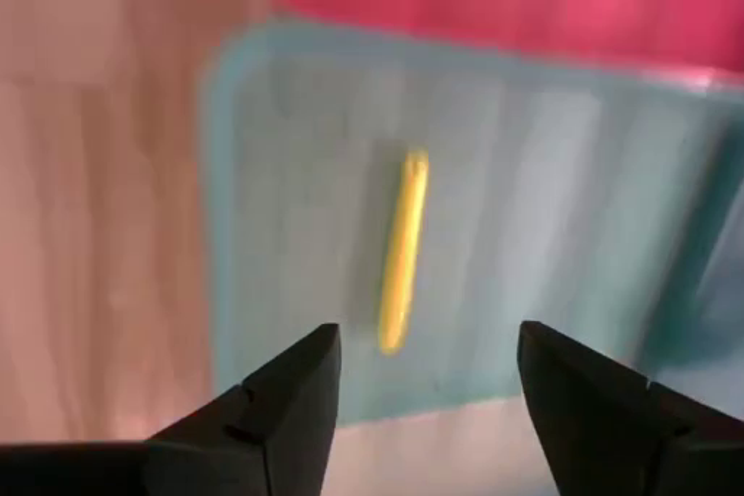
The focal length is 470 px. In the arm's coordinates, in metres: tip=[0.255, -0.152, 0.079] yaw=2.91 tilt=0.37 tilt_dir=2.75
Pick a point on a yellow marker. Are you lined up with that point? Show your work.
Yellow marker: pixel (404, 249)
Spot straight below the gripper: (336, 220)
Gap right in the image ≈ 0.027 m
Gap up in the image ≈ -0.015 m
Image right, in the arm's axes = (cos(yaw), sin(yaw)) = (cos(2.91), sin(2.91)) = (-0.973, 0.230)
Image up, in the arm's axes = (-sin(yaw), cos(yaw)) = (-0.230, -0.973)
Move = gap right × image right + gap up × image up = 0.027 × (-0.973, 0.230) + (-0.015) × (-0.230, -0.973) = (-0.023, 0.021) m
Goal = tip + move = (0.255, -0.152) + (-0.023, 0.021) = (0.232, -0.131) m
Distance to move = √((-0.023)² + 0.021²) = 0.031 m
Lined up (within 0.02 m)? 0.031 ≥ 0.02, so no
